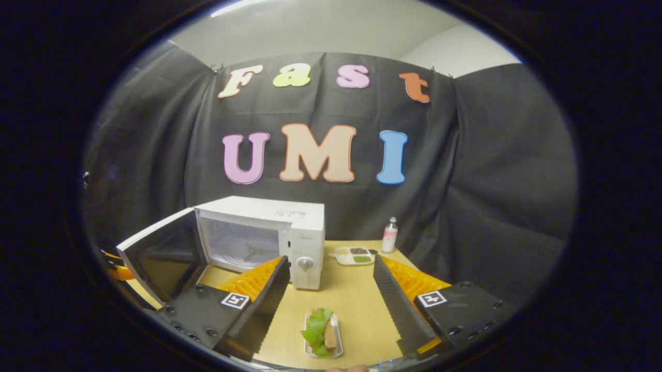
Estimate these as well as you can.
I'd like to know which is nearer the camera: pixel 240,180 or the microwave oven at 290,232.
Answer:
microwave oven at 290,232
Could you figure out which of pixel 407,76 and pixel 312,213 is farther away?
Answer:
pixel 407,76
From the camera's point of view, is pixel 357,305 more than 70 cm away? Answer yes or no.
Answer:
no
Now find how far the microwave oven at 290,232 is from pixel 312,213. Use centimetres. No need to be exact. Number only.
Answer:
13
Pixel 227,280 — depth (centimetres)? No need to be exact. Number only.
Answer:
40
